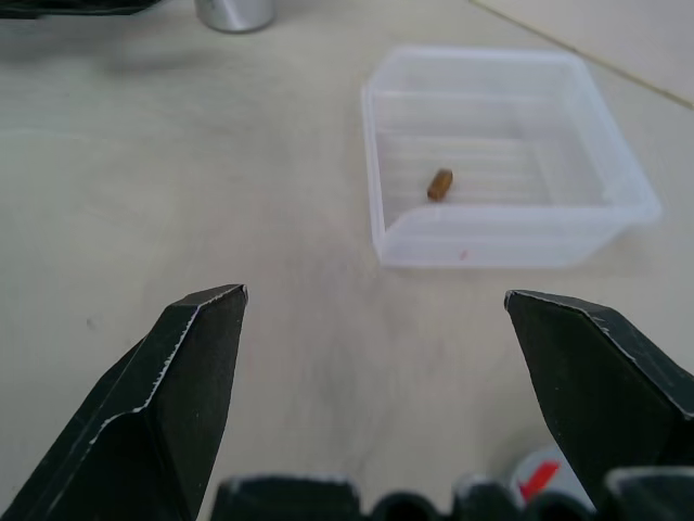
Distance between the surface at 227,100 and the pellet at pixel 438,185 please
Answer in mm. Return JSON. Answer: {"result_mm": 144}
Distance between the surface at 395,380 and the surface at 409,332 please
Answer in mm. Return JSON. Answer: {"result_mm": 24}
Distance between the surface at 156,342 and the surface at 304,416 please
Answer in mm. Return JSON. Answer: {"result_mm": 115}
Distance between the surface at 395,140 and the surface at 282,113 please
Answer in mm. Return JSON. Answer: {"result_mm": 72}
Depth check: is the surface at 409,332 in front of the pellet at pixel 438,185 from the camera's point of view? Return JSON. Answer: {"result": true}
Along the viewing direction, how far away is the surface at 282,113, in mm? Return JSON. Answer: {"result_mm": 267}
